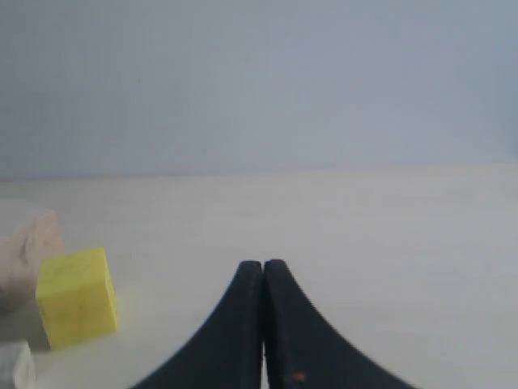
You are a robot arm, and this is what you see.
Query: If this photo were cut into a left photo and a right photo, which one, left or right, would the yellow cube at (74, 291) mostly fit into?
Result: Left.
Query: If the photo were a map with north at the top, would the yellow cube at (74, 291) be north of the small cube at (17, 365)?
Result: Yes.
